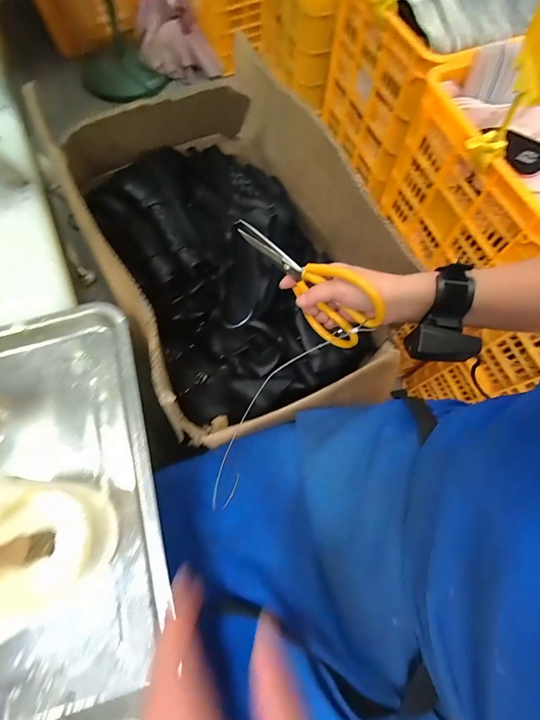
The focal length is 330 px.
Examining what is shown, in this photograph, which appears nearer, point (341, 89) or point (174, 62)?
point (341, 89)

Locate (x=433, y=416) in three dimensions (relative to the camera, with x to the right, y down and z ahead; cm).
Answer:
(17.3, 6.0, 34.8)

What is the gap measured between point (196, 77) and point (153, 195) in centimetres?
160.9

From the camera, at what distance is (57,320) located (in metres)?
0.369

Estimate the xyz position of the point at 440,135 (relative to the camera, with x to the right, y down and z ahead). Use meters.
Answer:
(0.321, -0.423, 0.620)

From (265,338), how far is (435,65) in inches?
23.70

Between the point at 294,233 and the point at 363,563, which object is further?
the point at 294,233

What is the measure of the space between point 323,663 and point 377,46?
42.61 inches

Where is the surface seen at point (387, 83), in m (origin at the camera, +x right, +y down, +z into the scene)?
(0.264, -0.620, 0.737)

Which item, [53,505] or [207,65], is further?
[207,65]

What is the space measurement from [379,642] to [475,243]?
0.673 metres

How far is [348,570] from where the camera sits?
313 mm

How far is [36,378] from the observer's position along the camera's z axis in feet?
1.202

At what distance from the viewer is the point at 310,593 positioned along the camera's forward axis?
345 mm

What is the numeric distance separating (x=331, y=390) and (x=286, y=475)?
0.151m

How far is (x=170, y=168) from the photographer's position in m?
0.592

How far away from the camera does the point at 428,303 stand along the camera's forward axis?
0.328 meters

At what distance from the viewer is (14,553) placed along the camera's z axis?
0.244m

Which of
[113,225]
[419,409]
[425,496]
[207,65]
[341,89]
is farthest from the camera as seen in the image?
[207,65]

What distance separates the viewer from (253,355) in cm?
65.1

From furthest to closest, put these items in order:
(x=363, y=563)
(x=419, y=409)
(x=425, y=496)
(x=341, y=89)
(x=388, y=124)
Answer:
(x=341, y=89) > (x=388, y=124) > (x=419, y=409) > (x=363, y=563) > (x=425, y=496)

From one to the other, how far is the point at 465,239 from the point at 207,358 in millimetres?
572

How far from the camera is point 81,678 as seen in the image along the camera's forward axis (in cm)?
28.4
